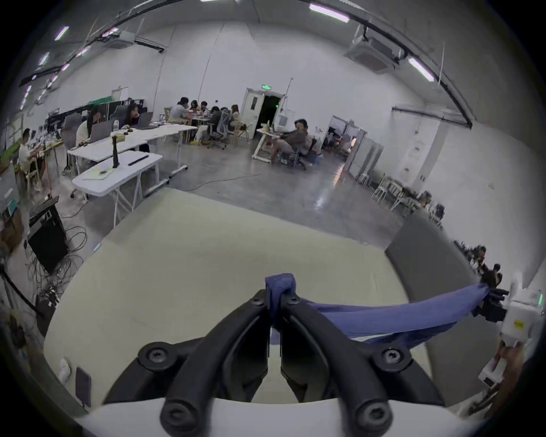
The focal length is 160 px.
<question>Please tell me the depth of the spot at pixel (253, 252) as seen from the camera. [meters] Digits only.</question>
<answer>0.86</answer>
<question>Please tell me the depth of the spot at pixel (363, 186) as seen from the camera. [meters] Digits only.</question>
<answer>5.66</answer>
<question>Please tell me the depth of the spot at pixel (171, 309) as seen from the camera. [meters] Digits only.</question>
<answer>0.48</answer>
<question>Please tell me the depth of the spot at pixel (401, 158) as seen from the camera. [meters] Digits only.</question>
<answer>5.76</answer>
